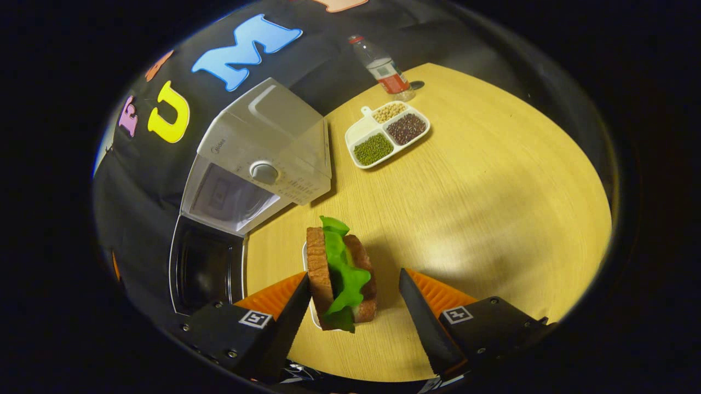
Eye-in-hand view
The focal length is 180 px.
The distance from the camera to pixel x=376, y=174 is 29 centimeters.
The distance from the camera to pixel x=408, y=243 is 21 centimeters.
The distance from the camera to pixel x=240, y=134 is 18 centimeters.
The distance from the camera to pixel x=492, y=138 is 18 centimeters.
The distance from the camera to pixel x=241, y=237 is 49 centimeters.
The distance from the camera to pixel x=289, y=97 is 36 centimeters.
